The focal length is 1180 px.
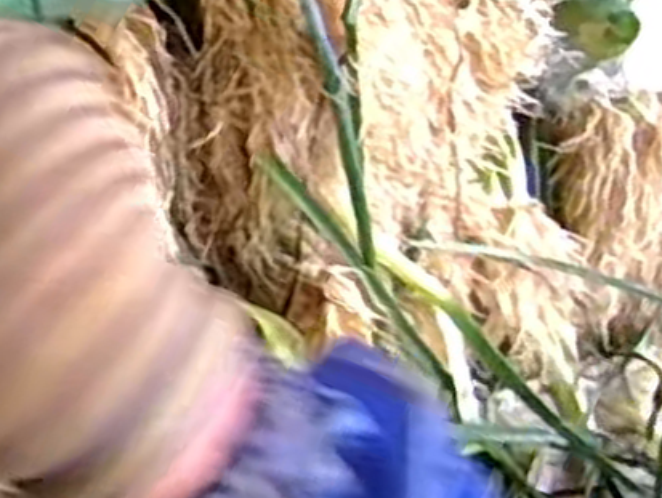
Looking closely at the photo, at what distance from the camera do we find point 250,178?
0.75 meters

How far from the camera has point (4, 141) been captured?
0.22 meters

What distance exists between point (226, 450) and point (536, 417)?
2.350 ft

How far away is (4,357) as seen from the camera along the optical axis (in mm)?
224

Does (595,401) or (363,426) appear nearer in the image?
(363,426)

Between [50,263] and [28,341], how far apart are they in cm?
1.5

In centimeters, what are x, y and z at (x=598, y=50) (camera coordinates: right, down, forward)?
(23.2, -17.2, 101.4)

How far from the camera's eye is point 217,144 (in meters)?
0.75

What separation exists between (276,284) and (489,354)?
0.21 m

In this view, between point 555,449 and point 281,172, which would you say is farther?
point 555,449

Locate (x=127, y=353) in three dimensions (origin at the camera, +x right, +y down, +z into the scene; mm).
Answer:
(-41, 21, 239)

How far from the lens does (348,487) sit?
0.27 m

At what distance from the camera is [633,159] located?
975mm

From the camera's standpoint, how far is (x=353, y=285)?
78.2 centimetres

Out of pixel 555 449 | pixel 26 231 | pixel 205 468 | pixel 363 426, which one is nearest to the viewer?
pixel 26 231

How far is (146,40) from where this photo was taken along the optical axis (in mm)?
723

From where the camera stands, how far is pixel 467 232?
2.860 ft

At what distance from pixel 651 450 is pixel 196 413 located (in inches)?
29.38

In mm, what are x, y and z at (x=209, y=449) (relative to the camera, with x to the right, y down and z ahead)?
(-25, 41, 247)

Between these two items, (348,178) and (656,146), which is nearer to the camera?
(348,178)

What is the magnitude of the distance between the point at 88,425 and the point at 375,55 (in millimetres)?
533

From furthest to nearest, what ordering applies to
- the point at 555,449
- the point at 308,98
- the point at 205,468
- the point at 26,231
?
the point at 555,449 > the point at 308,98 > the point at 205,468 > the point at 26,231

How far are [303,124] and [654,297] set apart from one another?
1.381ft
